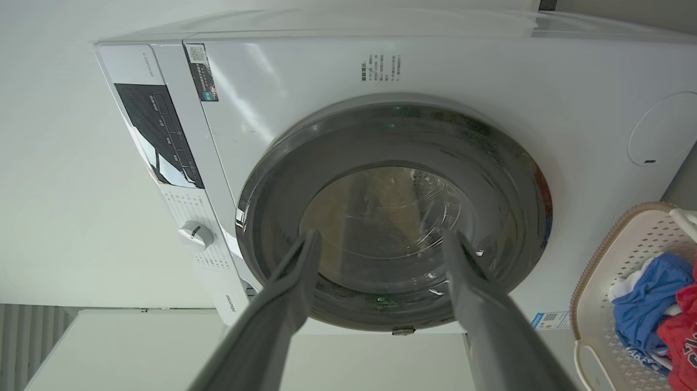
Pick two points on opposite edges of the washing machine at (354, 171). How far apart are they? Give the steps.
True size ≈ 80.8 cm
Edge pixels: (150, 171), (676, 171)
Size in the image = 676 − 150 = 526 px
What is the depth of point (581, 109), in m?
0.401
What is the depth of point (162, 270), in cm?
148.5
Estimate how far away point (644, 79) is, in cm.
37.9
